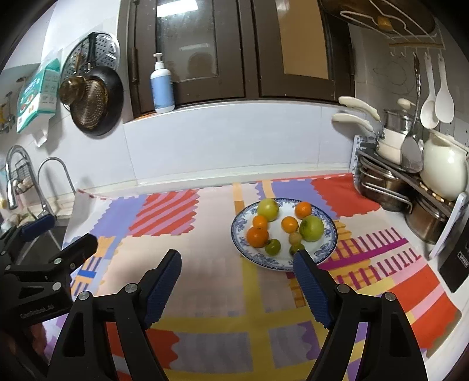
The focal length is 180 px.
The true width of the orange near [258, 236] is 1.6 inches.
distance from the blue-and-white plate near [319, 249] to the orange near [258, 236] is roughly 4.7 inches
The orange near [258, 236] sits 12.4 inches from the camera.
